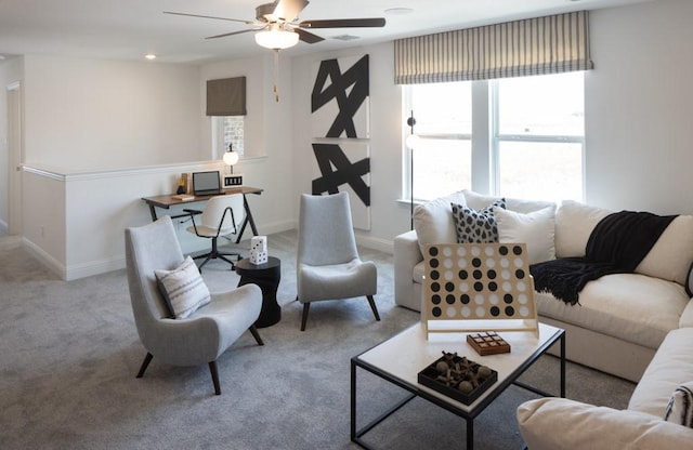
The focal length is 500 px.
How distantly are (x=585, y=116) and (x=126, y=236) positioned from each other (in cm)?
363

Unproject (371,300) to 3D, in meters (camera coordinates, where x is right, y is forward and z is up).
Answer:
(0.19, 3.82, -0.58)

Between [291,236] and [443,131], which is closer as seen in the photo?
[443,131]

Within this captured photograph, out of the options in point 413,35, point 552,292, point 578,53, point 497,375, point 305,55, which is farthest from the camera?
point 305,55

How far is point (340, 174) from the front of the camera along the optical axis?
616 centimetres

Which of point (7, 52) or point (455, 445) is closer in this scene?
point (455, 445)

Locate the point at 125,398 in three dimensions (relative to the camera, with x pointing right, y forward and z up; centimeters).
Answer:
(-122, 274, -95)

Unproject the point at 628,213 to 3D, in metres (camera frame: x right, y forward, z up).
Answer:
(2.05, 3.62, 0.08)

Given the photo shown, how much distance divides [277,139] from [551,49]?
3.64m

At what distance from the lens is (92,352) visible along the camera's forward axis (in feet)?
10.9

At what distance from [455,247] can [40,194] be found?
15.8 ft

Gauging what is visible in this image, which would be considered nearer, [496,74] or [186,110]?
[496,74]

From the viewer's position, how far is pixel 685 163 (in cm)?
368

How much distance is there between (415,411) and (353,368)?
54cm

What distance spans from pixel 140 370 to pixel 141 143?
4.99m

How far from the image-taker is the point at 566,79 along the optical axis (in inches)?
169

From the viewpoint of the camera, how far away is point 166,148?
24.5 feet

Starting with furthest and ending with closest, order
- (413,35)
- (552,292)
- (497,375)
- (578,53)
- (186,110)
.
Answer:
(186,110) → (413,35) → (578,53) → (552,292) → (497,375)

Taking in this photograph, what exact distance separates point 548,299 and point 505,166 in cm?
196

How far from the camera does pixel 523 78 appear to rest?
455 centimetres

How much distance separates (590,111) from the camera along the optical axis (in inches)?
162

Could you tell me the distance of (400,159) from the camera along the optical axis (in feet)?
18.3

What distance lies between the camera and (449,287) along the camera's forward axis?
2506 mm
